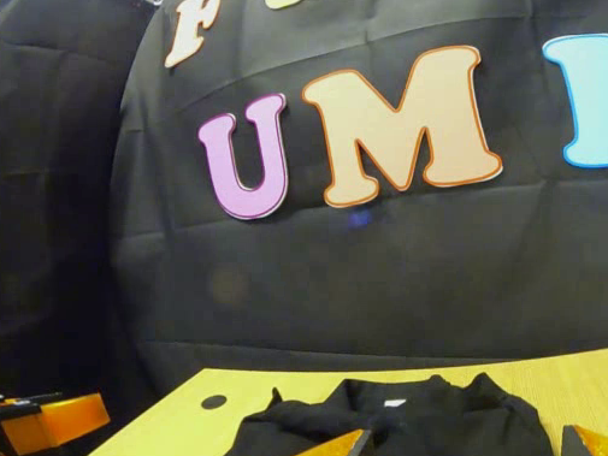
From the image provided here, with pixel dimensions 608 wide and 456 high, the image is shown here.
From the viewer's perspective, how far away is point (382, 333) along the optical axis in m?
0.761

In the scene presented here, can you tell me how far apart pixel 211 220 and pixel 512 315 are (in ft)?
2.359

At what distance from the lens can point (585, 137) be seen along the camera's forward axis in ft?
1.778

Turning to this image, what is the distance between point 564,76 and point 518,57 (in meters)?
0.093

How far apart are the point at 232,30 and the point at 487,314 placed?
3.236 feet

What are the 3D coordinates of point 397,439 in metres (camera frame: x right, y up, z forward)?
(0.086, -0.256, 0.363)

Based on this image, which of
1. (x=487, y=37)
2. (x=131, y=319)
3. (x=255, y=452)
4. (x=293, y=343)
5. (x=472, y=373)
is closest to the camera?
(x=255, y=452)

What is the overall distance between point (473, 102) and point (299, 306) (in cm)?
58.2

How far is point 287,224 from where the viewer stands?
0.849 m

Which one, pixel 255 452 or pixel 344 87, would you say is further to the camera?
pixel 344 87

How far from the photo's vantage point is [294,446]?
0.416m

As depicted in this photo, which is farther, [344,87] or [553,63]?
[344,87]

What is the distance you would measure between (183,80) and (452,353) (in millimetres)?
1033

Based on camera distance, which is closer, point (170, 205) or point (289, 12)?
point (289, 12)

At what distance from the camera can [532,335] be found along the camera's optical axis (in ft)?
1.996

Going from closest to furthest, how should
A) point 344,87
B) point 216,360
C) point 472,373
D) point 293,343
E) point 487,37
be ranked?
1. point 472,373
2. point 487,37
3. point 344,87
4. point 293,343
5. point 216,360

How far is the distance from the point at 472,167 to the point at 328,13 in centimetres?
52.7

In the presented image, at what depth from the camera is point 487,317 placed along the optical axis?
652 millimetres

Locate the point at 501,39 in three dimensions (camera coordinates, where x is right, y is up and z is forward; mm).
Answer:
(318, 421, 604)

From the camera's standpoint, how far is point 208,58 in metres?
0.961

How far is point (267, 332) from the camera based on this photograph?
0.903 metres

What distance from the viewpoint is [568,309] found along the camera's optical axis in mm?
572

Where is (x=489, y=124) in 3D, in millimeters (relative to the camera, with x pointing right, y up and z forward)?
(309, 220, 629)
